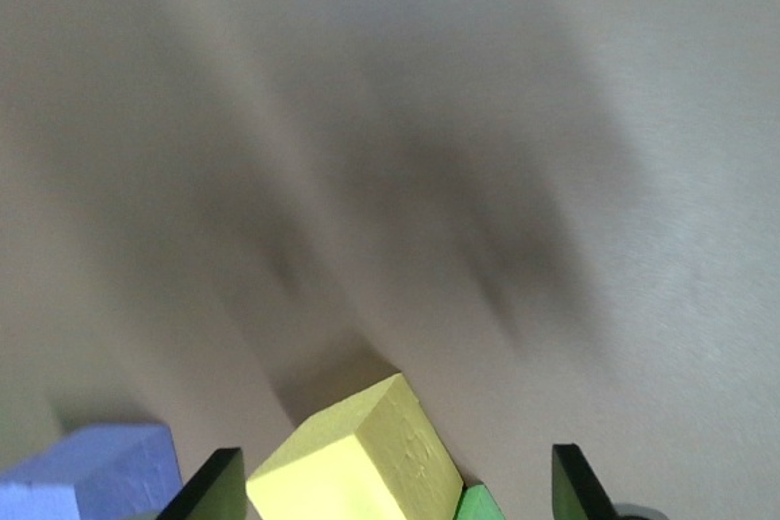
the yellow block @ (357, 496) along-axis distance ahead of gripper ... 31 mm
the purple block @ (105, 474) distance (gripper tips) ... 174 mm
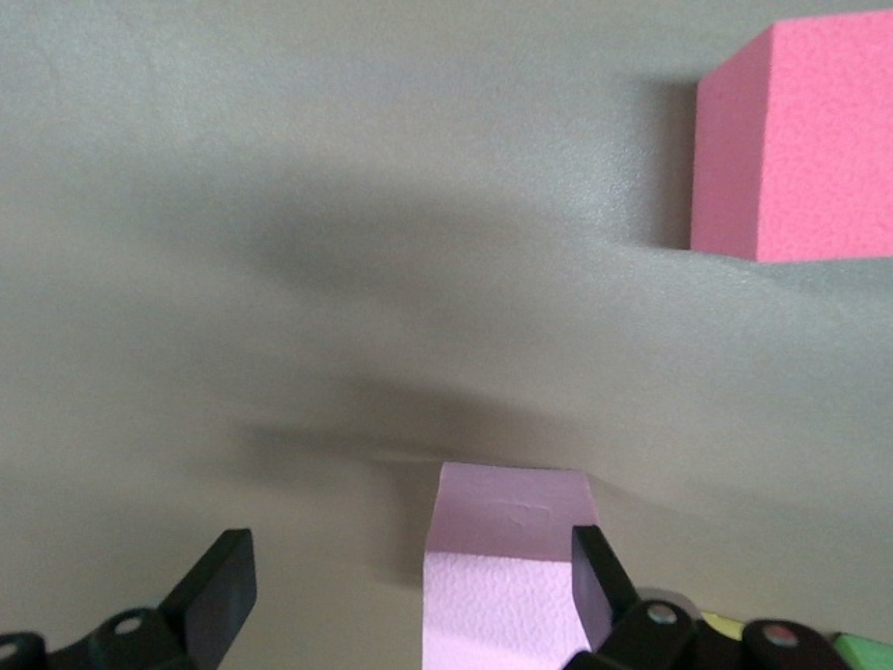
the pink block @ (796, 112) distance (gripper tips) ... 154 mm
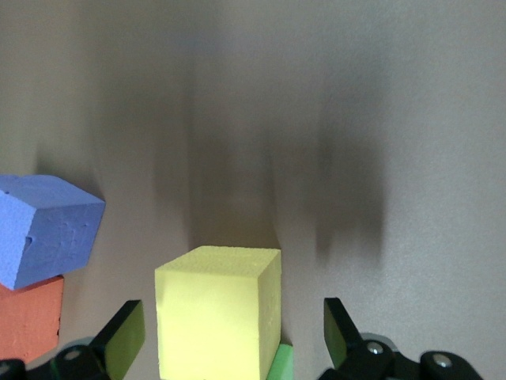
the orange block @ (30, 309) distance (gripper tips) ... 177 mm
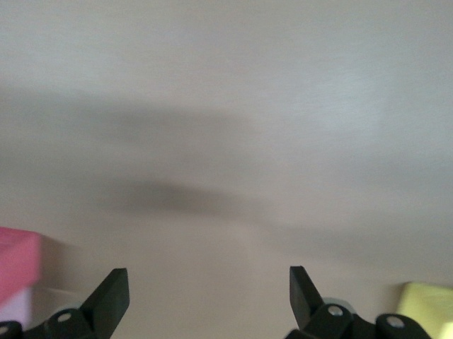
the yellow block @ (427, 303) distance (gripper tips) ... 252 mm
